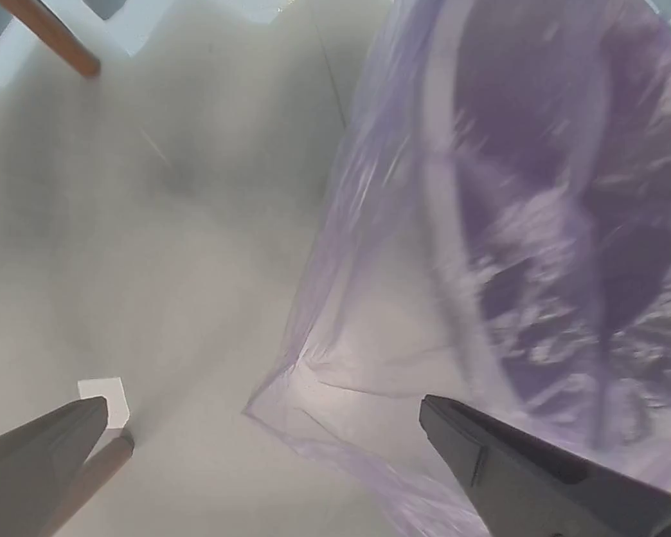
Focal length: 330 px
Distance of the spot at pixel column 310, row 485 relative to the spot at pixel column 93, row 304, in cm? Round it. Just the number.
31
Distance of the spot at pixel column 127, row 277 relative to the spot at pixel column 306, row 174, in cm? Round it. Just the number.
21
Distance of the spot at pixel column 301, row 236 relative to the spot at pixel column 80, row 276, in cm? Round it. Just the number.
24
